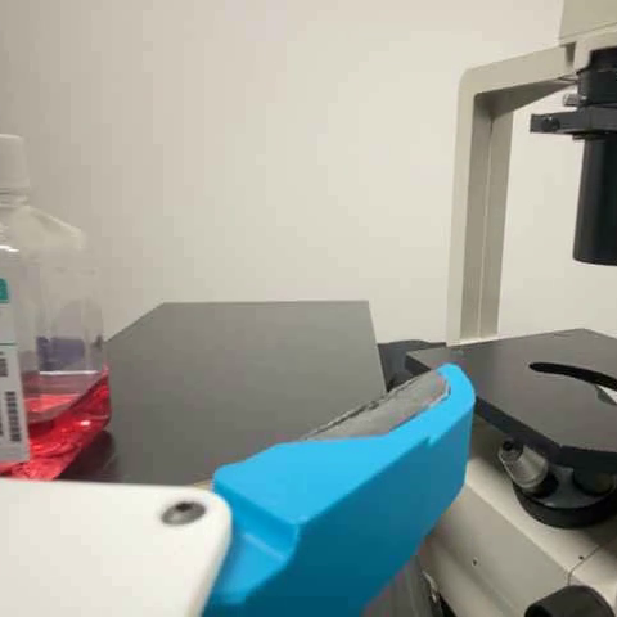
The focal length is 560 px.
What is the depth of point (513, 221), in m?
1.094
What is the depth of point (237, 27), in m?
1.010
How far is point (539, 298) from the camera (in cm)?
113.3
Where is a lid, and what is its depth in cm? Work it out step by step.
Location: (1, 160)
Edges: (3, 135), (3, 189)
Span in pixels = 189 - 135 = 54 px
Actual span ≈ 2.5 cm
Depth = focal length · actual span / span in pixels = 560 · 2.5 / 54 = 25.9 cm
